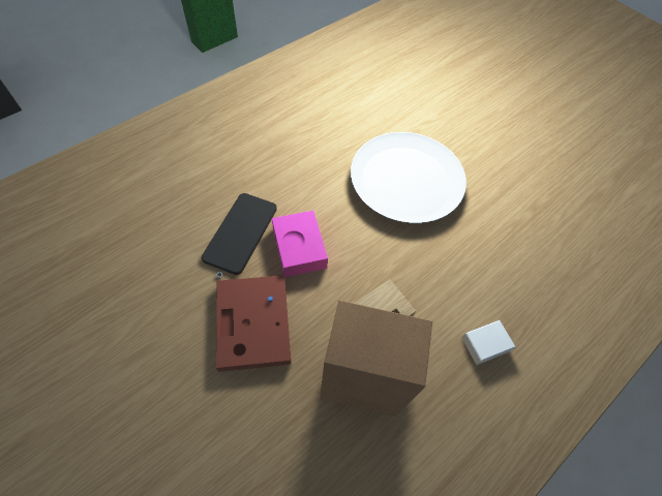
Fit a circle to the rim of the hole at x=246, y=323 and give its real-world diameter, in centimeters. roughly 1.3 centimetres
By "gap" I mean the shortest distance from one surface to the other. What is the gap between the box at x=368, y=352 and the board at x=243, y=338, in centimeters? roughly 5.2 centimetres
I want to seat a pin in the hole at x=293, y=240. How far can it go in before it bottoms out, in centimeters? roughly 0.5 centimetres
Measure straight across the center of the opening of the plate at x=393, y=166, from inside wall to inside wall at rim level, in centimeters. roughly 20.8 centimetres
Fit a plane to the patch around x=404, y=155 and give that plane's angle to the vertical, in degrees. roughly 90 deg
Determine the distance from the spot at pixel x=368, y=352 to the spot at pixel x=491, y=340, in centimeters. roughly 26.7 centimetres
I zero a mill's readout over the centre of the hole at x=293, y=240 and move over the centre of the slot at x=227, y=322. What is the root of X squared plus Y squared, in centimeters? roughly 16.5 centimetres
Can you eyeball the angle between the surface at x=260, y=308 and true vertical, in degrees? roughly 90 deg
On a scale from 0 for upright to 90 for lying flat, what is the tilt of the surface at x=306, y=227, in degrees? roughly 89 deg
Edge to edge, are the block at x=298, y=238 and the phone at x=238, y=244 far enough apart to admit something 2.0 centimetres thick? no
